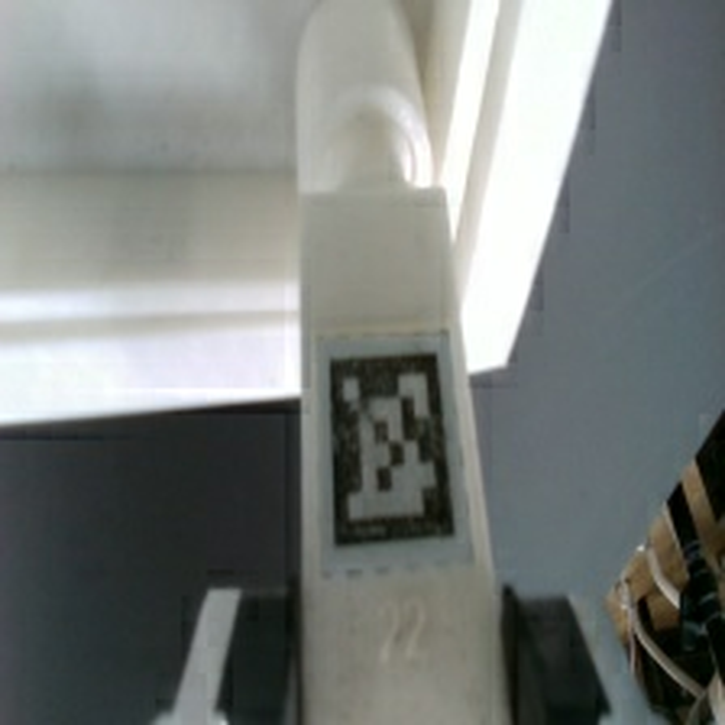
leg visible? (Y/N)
Y
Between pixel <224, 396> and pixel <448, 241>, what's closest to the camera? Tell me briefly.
pixel <448, 241>
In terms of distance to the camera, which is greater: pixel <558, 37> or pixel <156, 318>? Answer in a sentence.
I think pixel <156, 318>.
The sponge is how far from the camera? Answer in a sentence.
I can't answer that: there isn't a sponge in the photo.
